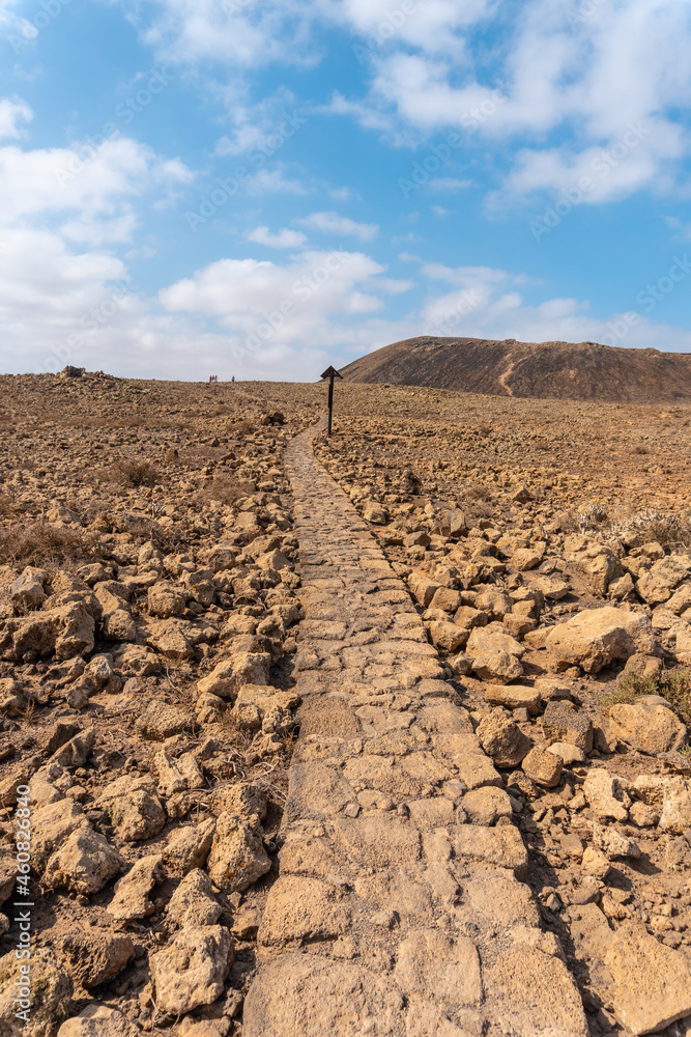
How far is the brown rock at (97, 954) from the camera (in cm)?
199.9
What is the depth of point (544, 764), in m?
3.158
